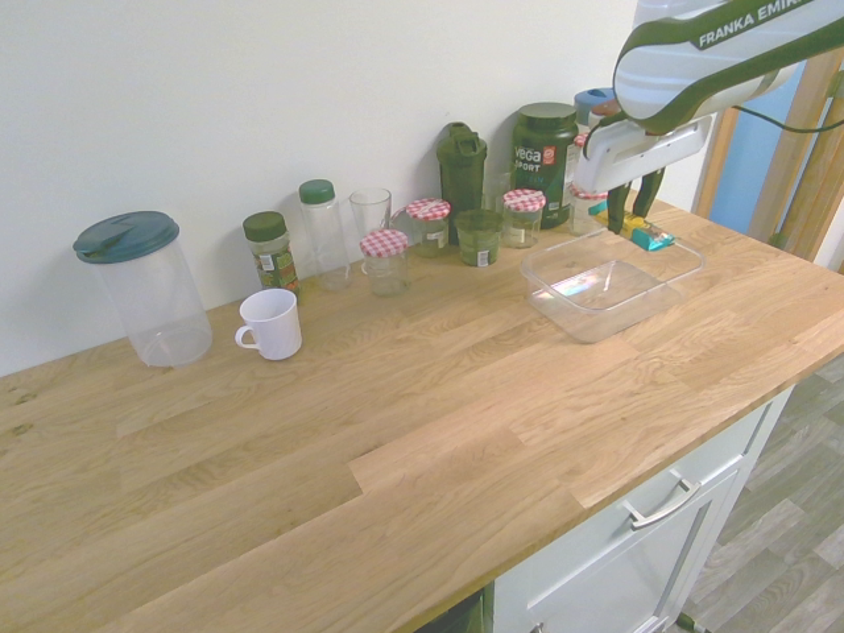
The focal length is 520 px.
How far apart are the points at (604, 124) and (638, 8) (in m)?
0.119
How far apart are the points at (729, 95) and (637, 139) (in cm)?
15.2
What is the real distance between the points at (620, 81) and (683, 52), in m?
0.066
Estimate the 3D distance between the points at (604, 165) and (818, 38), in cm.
28.4
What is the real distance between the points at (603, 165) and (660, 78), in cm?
17.7
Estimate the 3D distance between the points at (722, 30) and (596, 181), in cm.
24.9
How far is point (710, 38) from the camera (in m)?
0.412
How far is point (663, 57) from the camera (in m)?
0.449
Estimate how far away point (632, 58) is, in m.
0.475
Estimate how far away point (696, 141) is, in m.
0.685
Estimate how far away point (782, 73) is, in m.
0.487
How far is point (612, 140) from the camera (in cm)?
61.4
